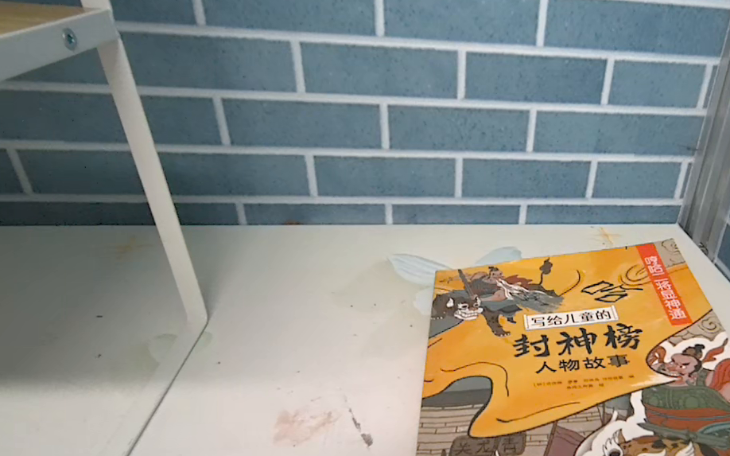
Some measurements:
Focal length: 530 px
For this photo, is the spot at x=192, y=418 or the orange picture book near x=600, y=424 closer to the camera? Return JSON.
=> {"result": "orange picture book near x=600, y=424"}
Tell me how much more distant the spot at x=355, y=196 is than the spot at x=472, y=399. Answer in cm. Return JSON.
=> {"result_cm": 24.7}
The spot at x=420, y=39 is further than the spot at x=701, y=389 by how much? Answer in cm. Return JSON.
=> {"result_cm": 22.3}
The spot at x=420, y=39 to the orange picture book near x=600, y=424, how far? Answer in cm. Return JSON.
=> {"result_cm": 32.7}
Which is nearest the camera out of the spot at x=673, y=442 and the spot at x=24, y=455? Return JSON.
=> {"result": "spot at x=673, y=442"}
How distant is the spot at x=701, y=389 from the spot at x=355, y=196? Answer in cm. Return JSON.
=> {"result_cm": 34.8}
